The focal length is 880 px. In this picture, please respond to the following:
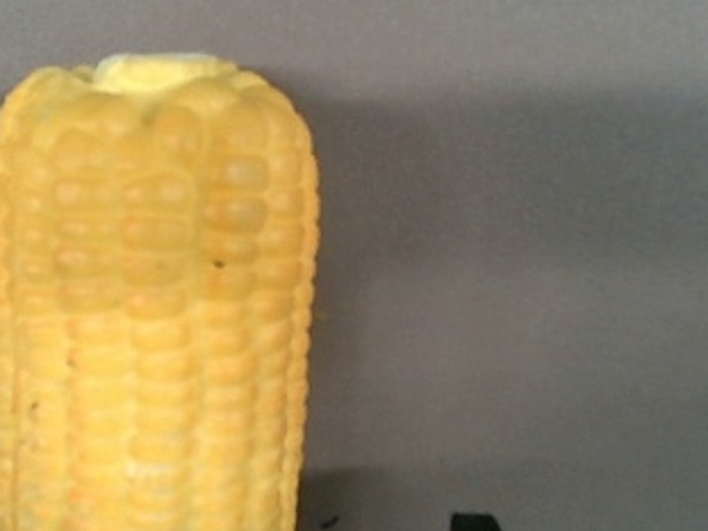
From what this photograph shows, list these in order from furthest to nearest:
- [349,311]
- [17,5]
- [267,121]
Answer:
[349,311]
[17,5]
[267,121]

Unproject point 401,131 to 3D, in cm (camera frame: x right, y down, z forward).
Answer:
(0.8, -2.4, 15.5)

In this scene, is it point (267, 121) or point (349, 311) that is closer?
point (267, 121)

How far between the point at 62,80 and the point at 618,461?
124 millimetres

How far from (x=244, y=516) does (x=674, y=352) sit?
8.9 centimetres

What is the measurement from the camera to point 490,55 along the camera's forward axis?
0.153 m

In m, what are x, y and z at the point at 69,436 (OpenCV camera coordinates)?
(-0.039, 0.023, 0.118)

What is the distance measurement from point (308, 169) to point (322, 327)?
4.7 cm

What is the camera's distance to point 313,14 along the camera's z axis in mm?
148

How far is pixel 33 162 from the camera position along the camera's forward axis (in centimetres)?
11.3

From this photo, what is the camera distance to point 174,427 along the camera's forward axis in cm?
11.8

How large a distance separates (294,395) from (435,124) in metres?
0.055

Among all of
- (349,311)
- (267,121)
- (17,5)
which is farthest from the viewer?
(349,311)

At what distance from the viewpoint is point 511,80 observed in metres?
0.154

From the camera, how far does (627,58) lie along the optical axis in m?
0.156

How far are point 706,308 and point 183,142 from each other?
10.6cm

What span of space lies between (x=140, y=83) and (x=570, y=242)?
0.084 meters

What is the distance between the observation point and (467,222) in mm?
161

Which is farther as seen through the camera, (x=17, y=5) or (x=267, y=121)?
(x=17, y=5)

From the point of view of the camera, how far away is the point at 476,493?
0.175m

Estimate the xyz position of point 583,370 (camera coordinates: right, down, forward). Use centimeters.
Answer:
(4.2, 1.9, 17.1)

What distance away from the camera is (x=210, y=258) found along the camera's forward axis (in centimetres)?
11.4

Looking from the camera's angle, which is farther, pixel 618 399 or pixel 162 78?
pixel 618 399
